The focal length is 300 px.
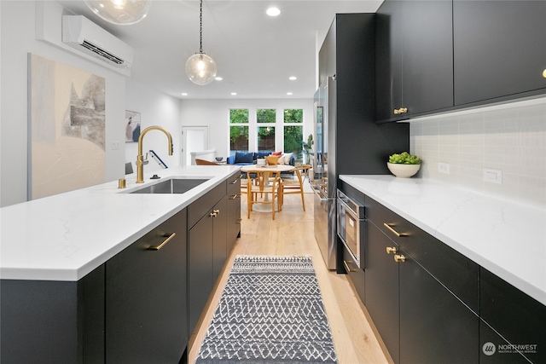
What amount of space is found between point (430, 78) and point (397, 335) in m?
1.27

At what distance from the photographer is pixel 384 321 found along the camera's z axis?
148cm

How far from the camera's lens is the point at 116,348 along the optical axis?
0.83 metres

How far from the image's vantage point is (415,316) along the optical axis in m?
1.11

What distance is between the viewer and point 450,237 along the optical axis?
86 cm

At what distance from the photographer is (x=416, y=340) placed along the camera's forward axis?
1.10 meters

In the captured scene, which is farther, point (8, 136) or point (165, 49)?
point (165, 49)

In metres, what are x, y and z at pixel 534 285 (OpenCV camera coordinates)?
(0.49, 0.19, 0.57)

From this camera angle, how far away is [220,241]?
232 cm

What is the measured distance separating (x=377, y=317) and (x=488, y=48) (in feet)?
4.37

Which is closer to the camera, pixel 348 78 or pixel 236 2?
pixel 348 78

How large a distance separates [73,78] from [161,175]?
2.31 metres

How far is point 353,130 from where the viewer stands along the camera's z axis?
96.0 inches

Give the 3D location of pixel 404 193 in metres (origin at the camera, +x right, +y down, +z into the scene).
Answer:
(0.71, 0.06, 1.62)

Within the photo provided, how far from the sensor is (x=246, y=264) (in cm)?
280

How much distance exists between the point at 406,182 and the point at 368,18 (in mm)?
1347

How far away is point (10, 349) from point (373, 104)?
2.47 m

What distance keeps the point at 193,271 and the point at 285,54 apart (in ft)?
14.9

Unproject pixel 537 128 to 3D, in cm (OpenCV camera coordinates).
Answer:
(112, -23, 128)

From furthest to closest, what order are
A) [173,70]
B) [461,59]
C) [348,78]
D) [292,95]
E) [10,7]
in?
[292,95]
[173,70]
[10,7]
[348,78]
[461,59]

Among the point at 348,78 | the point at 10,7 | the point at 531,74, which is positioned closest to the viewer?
the point at 531,74

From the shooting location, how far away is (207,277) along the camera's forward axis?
74.3 inches
